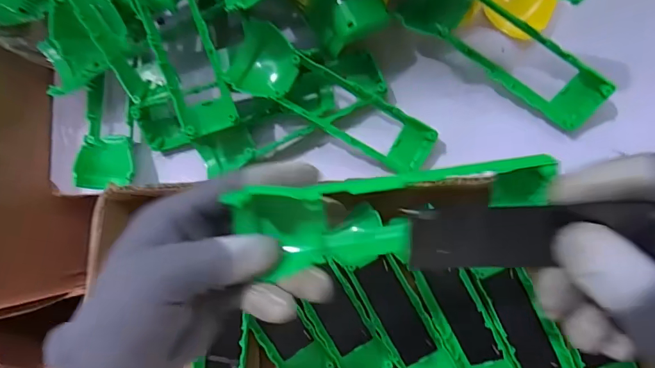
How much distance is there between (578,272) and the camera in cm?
15.1

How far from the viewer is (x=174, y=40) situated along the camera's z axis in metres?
0.373

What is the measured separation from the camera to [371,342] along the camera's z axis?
353mm

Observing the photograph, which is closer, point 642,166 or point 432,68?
point 642,166

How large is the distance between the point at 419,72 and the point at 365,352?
239 mm

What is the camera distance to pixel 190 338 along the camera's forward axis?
7.98 inches

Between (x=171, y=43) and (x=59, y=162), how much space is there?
15.0 cm

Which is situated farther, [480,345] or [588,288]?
[480,345]

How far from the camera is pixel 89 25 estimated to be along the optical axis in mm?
303

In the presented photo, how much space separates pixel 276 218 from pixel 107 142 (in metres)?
0.229

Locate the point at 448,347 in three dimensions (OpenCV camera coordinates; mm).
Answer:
(101, 136, 344)

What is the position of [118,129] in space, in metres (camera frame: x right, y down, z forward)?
(-0.191, -0.050, 0.378)

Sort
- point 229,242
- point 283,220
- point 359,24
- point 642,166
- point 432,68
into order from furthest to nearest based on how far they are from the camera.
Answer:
point 432,68 > point 359,24 > point 283,220 > point 229,242 > point 642,166

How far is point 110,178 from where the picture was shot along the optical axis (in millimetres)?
368

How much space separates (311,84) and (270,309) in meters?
0.208

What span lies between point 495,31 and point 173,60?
274 mm

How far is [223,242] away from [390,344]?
205mm

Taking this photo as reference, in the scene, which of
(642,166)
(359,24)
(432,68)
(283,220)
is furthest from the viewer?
(432,68)

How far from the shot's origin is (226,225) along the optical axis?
0.218m

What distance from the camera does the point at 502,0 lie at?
31.2 centimetres

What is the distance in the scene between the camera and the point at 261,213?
0.220 m

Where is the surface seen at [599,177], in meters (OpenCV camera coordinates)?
(0.099, -0.002, 0.150)

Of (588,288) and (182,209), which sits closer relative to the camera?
(588,288)
